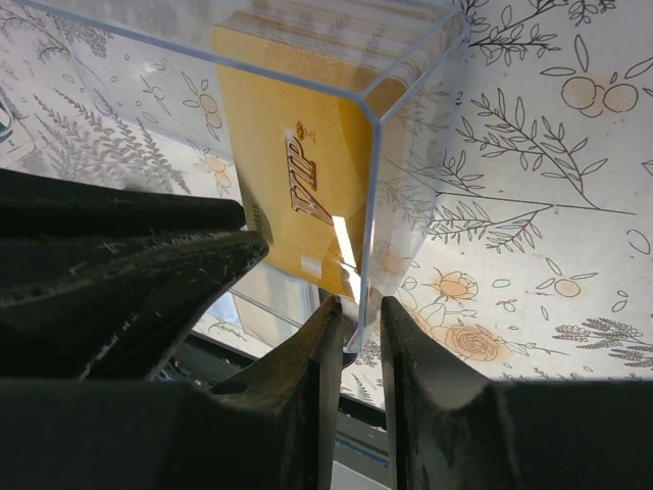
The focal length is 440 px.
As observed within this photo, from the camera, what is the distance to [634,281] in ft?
0.473

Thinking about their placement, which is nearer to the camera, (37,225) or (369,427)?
(37,225)

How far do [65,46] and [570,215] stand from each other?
248 millimetres

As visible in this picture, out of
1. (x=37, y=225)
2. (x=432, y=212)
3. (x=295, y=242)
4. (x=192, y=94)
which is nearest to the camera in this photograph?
(x=37, y=225)

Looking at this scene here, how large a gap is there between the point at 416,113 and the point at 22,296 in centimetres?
10.0

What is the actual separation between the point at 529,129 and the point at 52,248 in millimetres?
134

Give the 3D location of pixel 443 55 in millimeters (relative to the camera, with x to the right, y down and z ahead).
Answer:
(32, -51, 117)

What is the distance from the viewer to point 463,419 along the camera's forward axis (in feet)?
0.134

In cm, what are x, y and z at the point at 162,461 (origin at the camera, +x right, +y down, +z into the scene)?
(-1.1, 1.5, 3.2)

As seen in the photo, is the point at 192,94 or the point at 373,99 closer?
the point at 373,99

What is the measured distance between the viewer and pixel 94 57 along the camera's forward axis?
22.5 cm

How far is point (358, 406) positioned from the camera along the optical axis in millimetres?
344

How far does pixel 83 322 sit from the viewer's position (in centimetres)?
12.1

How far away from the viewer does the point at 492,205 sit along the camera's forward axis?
6.16 inches

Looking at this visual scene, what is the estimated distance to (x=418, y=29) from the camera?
118 mm

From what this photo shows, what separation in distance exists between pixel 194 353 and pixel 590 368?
37.6 cm

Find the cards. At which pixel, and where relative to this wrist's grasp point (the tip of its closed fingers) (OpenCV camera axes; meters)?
(293, 194), offset (-0.022, -0.035, -0.013)

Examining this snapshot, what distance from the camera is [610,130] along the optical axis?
0.119m
